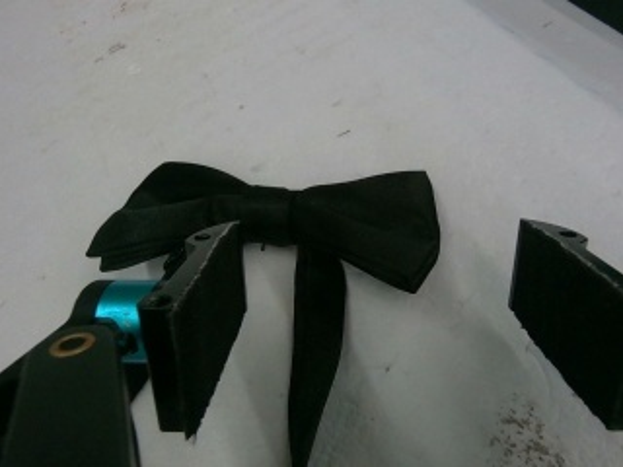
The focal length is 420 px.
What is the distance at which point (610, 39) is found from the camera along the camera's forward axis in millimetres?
143

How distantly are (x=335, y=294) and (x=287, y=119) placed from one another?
73 millimetres

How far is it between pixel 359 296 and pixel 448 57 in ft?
0.324

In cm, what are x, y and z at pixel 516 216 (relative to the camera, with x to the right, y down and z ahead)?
(5.9, -0.5, 11.9)

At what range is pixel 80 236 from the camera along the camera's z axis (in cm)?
15.0

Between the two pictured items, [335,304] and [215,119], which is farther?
[215,119]

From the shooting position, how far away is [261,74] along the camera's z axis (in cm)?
17.1

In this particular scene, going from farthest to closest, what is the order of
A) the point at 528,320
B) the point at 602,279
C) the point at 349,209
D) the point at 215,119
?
the point at 215,119 > the point at 349,209 > the point at 528,320 > the point at 602,279

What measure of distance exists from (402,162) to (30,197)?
5.46 inches

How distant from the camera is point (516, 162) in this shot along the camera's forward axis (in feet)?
0.418

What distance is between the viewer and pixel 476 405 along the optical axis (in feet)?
0.321

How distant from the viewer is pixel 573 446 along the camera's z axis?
9.0cm

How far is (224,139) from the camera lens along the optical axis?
158 mm

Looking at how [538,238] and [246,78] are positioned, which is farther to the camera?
[246,78]

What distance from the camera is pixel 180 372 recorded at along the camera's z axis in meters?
0.062

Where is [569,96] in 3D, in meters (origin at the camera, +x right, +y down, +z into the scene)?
(0.086, -0.046, 0.135)

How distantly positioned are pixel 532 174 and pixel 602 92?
1.64 inches
